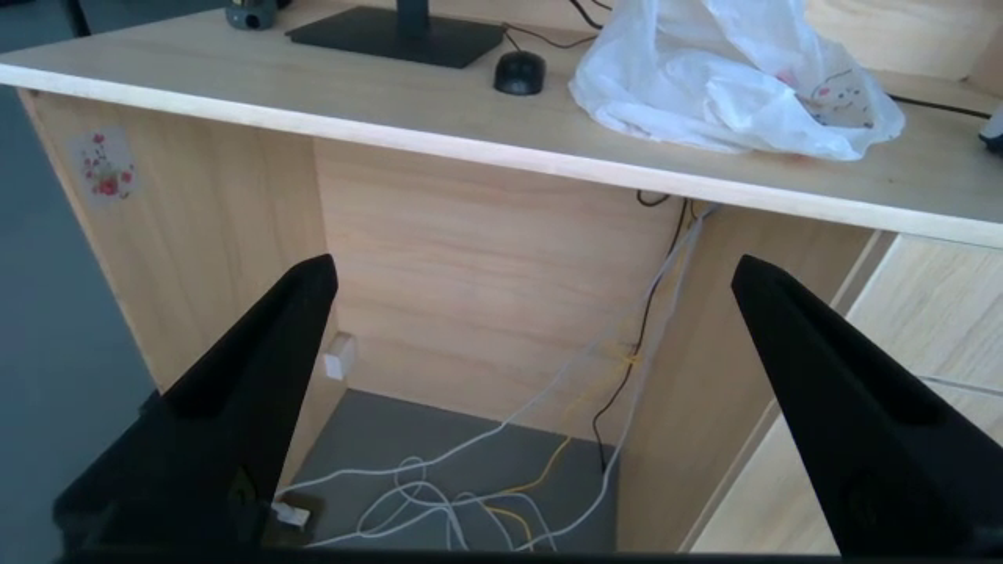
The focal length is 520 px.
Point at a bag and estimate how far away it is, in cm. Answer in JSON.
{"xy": [737, 79], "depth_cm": 36.4}
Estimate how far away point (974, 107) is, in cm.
60.9
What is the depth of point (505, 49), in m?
0.647
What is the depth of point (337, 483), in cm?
117.2
